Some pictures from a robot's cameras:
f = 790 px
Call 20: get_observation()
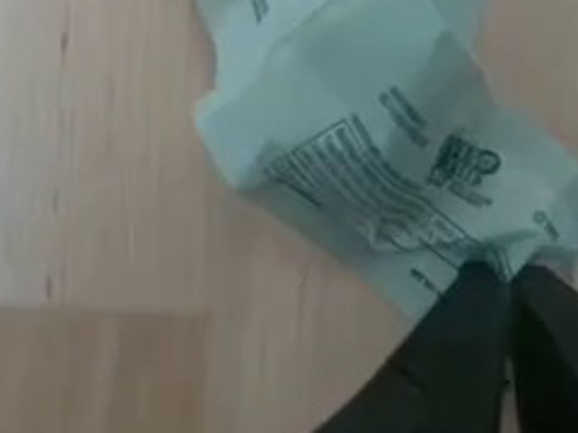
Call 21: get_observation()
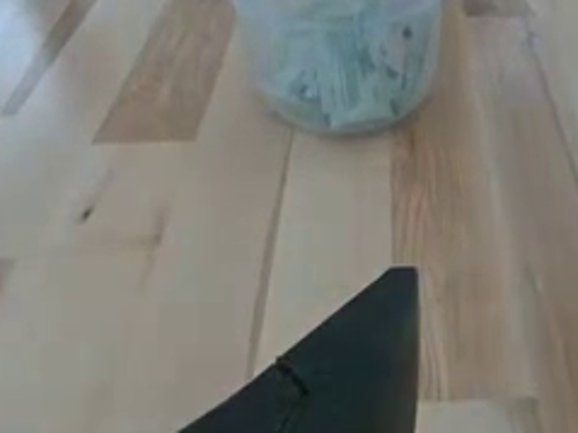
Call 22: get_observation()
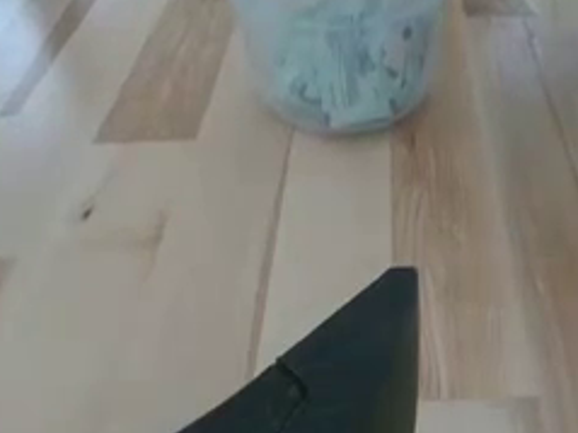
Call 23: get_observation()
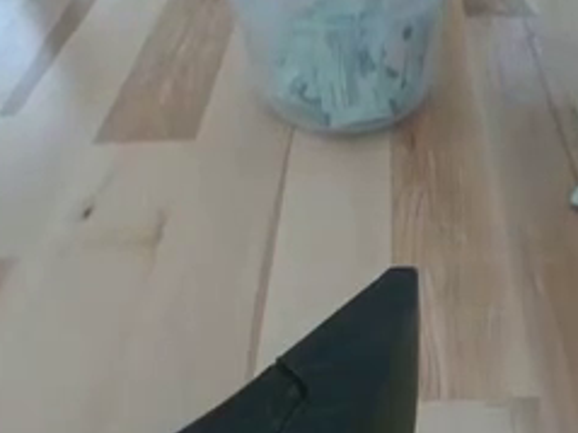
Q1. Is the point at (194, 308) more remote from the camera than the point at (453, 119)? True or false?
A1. False.

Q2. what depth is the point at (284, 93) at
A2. 34.7 centimeters.

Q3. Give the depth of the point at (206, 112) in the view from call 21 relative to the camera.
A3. 38.2 centimeters.

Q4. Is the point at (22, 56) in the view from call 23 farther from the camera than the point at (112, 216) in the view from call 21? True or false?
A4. True.

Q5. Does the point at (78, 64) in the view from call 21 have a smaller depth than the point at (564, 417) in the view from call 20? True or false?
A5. False.

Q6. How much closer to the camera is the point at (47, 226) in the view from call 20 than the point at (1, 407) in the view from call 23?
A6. 15.3 centimeters.

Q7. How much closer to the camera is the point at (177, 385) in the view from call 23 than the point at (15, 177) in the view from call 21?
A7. 10.0 centimeters.

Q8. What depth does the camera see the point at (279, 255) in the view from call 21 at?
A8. 29.9 centimeters.

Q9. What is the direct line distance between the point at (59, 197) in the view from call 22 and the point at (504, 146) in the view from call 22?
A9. 18.8 centimeters.

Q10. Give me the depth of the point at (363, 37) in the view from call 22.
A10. 31.2 centimeters.

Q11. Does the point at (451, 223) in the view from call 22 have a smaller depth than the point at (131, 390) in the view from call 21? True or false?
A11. False.

